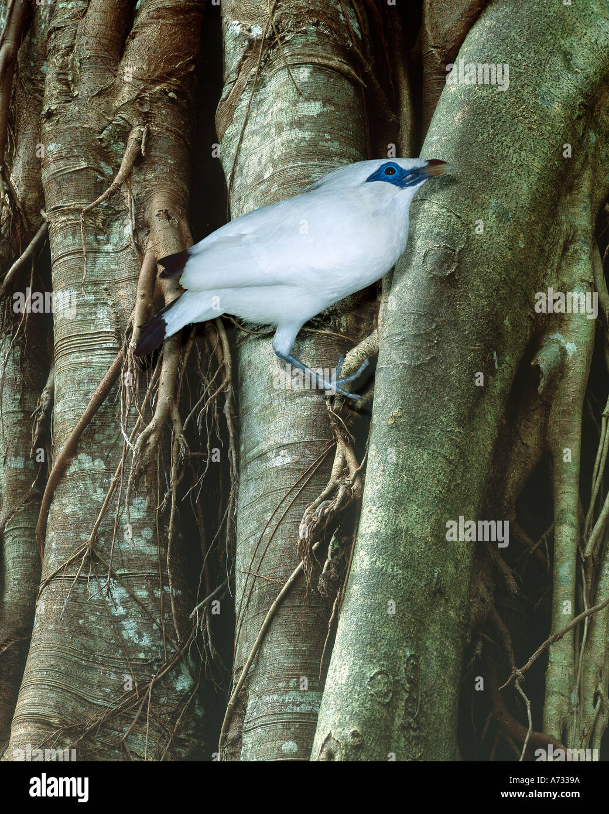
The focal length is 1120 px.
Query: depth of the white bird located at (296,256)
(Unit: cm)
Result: The camera sees the white bird located at (296,256) at a depth of 75.9 centimeters.
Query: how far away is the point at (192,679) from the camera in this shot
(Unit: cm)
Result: The point at (192,679) is at a depth of 77.5 centimeters.
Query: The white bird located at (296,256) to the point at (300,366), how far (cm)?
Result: Measured in 3D, the distance from the white bird located at (296,256) to the point at (300,366) is 7.9 centimeters.
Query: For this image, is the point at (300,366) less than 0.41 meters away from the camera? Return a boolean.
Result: false
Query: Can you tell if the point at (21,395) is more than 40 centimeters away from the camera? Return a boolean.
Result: true
